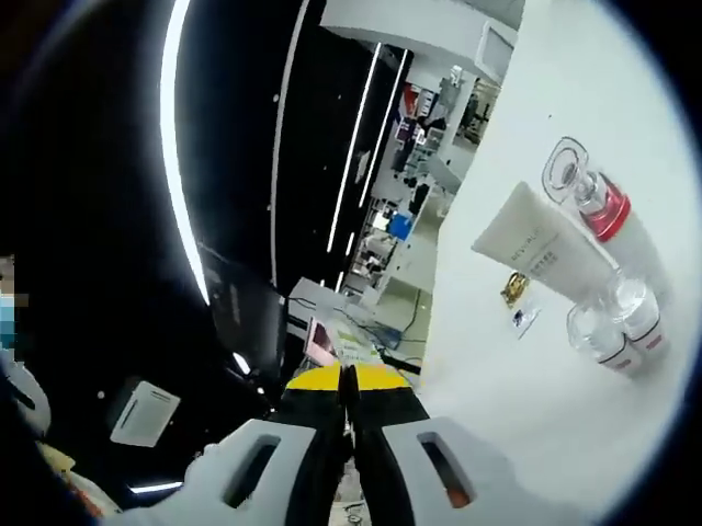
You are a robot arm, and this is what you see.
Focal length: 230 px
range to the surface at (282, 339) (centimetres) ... 76
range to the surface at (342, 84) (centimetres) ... 318
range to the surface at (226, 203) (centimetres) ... 237
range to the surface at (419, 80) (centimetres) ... 430
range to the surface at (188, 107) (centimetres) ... 129
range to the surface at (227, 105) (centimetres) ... 165
